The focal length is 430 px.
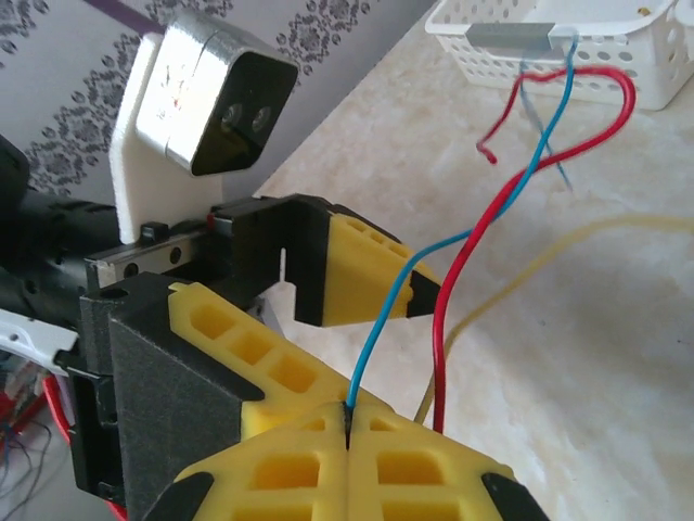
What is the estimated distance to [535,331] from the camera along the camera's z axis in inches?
10.99

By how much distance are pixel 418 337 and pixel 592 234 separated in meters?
0.14

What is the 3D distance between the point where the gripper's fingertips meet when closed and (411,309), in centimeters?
10.8

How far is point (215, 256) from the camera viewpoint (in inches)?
6.49

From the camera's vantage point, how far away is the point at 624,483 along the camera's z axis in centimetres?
21.4

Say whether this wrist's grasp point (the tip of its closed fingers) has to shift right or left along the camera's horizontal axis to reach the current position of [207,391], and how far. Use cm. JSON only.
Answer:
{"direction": "left", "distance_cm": 2.9}

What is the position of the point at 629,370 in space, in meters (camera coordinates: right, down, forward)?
(0.158, 0.059, 0.237)

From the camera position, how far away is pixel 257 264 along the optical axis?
18.2cm

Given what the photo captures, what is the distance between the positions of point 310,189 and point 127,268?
1.369 feet

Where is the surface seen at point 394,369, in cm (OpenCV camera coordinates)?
(3.6, 8.1, 33.0)

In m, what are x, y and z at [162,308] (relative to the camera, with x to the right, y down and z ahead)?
(-0.042, 0.010, 0.096)

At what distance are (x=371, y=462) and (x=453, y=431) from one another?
23.6cm

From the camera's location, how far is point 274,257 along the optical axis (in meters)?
0.20

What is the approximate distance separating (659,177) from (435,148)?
20.0 cm

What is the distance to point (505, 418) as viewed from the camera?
0.26 m

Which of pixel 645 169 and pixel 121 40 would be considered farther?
pixel 121 40

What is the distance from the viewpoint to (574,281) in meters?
0.28

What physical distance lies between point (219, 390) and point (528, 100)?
39.5 cm

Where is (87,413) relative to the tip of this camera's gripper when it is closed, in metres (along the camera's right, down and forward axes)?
(-0.068, 0.003, 0.016)

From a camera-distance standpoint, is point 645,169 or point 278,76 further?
point 645,169

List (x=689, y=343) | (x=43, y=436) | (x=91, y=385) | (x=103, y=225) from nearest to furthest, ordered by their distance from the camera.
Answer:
(x=91, y=385) < (x=103, y=225) < (x=689, y=343) < (x=43, y=436)

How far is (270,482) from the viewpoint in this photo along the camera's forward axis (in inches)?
2.80

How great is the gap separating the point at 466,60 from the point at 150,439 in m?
0.42

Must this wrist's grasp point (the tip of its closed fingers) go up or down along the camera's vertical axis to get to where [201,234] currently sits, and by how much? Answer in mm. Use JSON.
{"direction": "up", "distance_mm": 46}

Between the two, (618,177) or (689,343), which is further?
(618,177)

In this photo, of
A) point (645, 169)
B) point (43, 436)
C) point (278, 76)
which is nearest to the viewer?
point (278, 76)

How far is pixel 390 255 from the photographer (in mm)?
192
